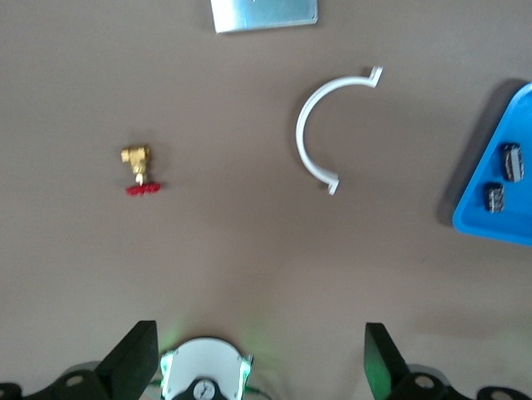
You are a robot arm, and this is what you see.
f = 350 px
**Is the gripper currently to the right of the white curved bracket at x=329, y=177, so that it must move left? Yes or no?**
No.

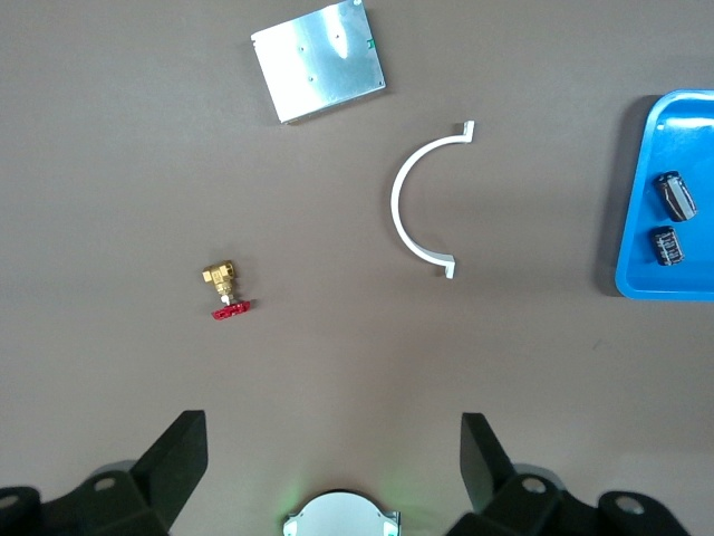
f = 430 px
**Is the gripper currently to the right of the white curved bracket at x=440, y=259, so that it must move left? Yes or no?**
No.

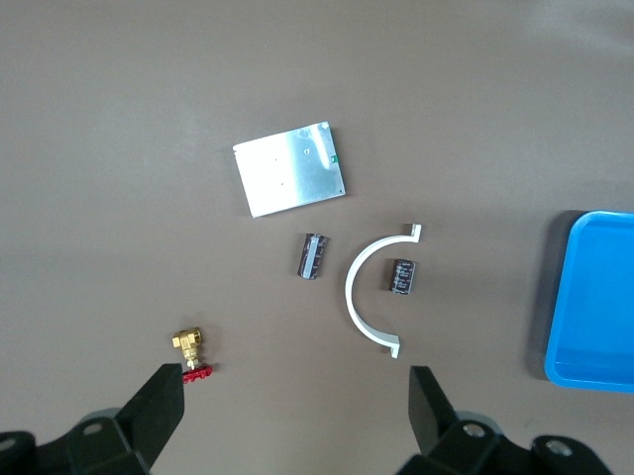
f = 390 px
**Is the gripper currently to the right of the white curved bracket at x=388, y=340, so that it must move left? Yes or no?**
No.

